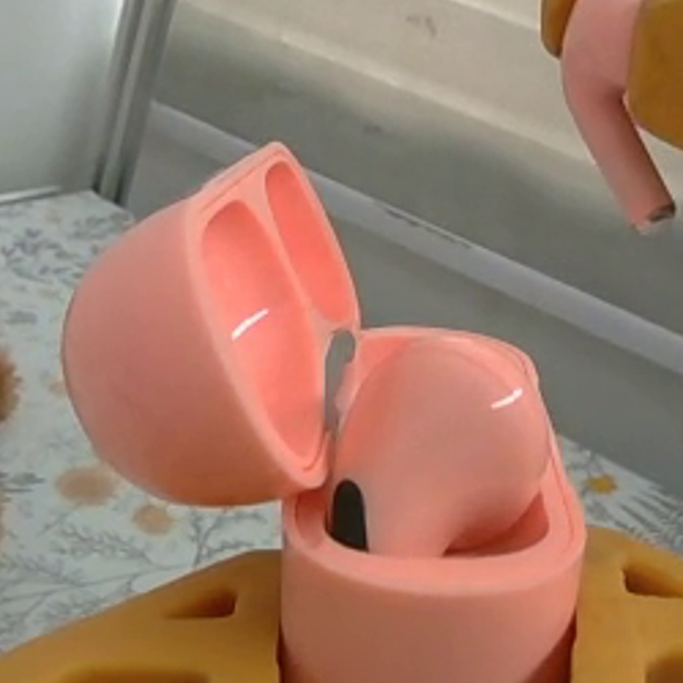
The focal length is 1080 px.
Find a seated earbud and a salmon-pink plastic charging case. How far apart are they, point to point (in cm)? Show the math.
Seated earbud: pixel (443, 443), depth: about 7.2 cm
Salmon-pink plastic charging case: pixel (424, 665), depth: about 6.7 cm
Difference across the image: about 1.3 cm
Depth difference = 7.2 - 6.7 = 0.5 cm
Straight-line distance = sqrt(difference across the image^2 + depth difference^2) = sqrt(1.3^2 + 0.5^2) = 1.4 cm
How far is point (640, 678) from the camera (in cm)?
6.8
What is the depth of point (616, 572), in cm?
8.3
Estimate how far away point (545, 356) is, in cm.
85.1
